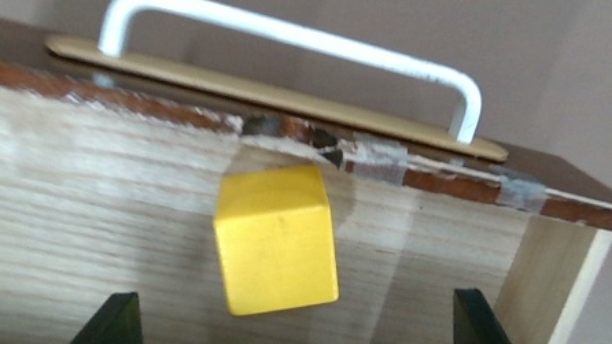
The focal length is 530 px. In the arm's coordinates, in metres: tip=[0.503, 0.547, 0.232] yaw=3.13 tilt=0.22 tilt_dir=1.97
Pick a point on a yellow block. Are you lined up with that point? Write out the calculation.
Yellow block: pixel (277, 239)
Going straight down, the gripper lands at: (293, 209)
Error right in the picture ≈ -0.007 m
Error up in the picture ≈ -0.011 m
Picture right, in the arm's axes = (cos(yaw), sin(yaw)) = (cos(3.13), sin(3.13)) = (-1.000, 0.012)
Picture up, in the arm's axes = (-sin(yaw), cos(yaw)) = (-0.012, -1.000)
Move = error right × picture right + error up × picture up = -0.007 × (-1.000, 0.012) + (-0.011) × (-0.012, -1.000) = (0.007, 0.011) m
New position = tip + move = (0.503, 0.547) + (0.007, 0.011) = (0.510, 0.558) m
Distance to move = √(0.007² + 0.011²) = 0.013 m
Lined up (within 0.02 m)? 0.013 < 0.02, so yes
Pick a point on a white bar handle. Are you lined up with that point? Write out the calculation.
White bar handle: pixel (291, 36)
Going straight down, the gripper lands at: (293, 209)
Error right in the picture ≈ 0.002 m
Error up in the picture ≈ 0.068 m
Picture right, in the arm's axes = (cos(yaw), sin(yaw)) = (cos(3.13), sin(3.13)) = (-1.000, 0.012)
Picture up, in the arm's axes = (-sin(yaw), cos(yaw)) = (-0.012, -1.000)
Move = error right × picture right + error up × picture up = 0.002 × (-1.000, 0.012) + 0.068 × (-0.012, -1.000) = (-0.003, -0.068) m
New position = tip + move = (0.503, 0.547) + (-0.003, -0.068) = (0.500, 0.479) m
Distance to move = √((-0.003)² + (-0.068)²) = 0.068 m
Lined up (within 0.02 m)? 0.068 ≥ 0.02, so no
